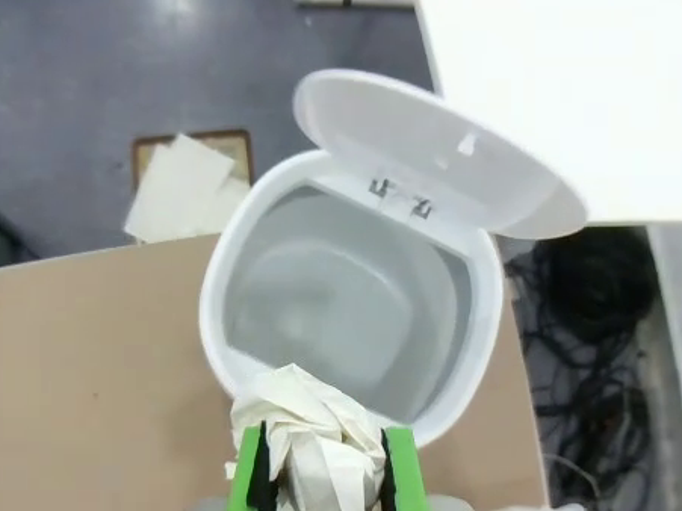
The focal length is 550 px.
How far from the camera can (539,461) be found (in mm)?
370

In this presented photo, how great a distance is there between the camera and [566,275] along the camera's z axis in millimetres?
1322

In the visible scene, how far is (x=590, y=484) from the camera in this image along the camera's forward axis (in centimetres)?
124.4

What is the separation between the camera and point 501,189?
19.7 centimetres

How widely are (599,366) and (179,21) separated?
1.491m

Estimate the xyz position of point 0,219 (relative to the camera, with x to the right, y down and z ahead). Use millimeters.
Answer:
(-770, -97, 1083)

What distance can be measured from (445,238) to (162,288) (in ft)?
0.641

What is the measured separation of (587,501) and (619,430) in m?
0.214

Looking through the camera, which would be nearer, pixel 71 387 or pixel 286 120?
pixel 71 387

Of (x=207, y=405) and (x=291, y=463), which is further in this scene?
(x=207, y=405)

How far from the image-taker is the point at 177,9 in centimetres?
142.5

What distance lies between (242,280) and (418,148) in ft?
0.347

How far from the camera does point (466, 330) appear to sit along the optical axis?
264 mm

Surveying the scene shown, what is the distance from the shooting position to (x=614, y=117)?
0.481 meters

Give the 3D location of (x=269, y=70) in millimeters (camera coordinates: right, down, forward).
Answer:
(-190, -503, 1424)

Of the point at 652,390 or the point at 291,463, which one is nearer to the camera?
the point at 291,463

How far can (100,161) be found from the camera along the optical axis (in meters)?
1.271

